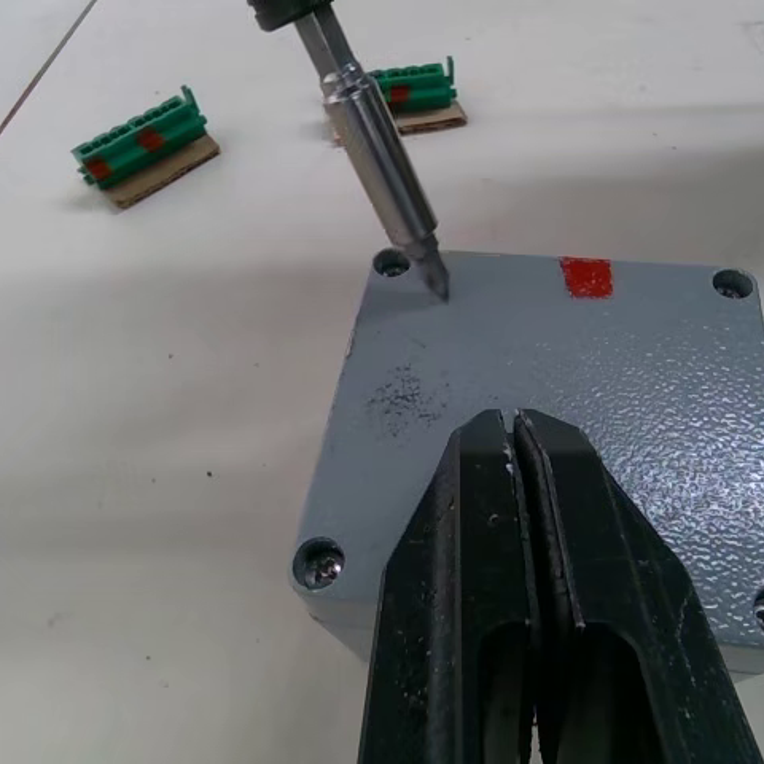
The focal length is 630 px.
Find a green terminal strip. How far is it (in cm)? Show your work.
Position in the image: (150, 136)
Edges: (82, 174), (198, 107)
Apparent span = √((198 − 82)² + (174 − 107)²) = 134 px
Real span ≈ 4.8 cm
Distance from the camera = focal length × real span ÷ apparent span = 630 × 4.8 ÷ 134 = 22.6 cm
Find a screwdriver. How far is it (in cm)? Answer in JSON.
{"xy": [355, 104], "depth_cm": 10.2}
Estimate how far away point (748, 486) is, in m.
0.10
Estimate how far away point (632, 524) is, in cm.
7.0
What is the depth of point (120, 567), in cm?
15.0
